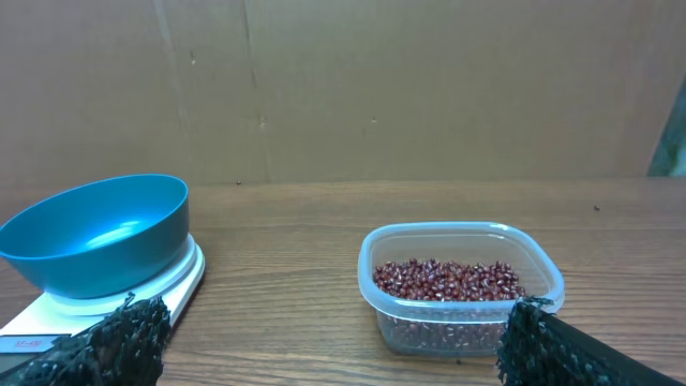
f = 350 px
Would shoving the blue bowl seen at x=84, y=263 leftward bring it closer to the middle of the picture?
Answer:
No.
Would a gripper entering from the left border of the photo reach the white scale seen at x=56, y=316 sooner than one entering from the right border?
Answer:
Yes.
